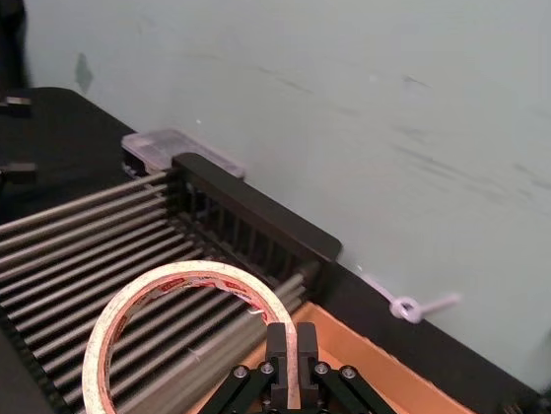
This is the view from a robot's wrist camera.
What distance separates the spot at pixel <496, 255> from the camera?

32.6 centimeters from the camera.

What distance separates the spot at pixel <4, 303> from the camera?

32.5 centimeters from the camera.

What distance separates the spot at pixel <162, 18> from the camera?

53.6 centimeters from the camera.

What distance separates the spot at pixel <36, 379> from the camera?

20.5 centimeters from the camera.

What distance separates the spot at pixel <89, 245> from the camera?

38.7 centimeters from the camera.

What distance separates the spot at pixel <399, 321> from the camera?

38.9 centimeters from the camera.

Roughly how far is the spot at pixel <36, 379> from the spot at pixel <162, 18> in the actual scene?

48.4 centimeters or so.

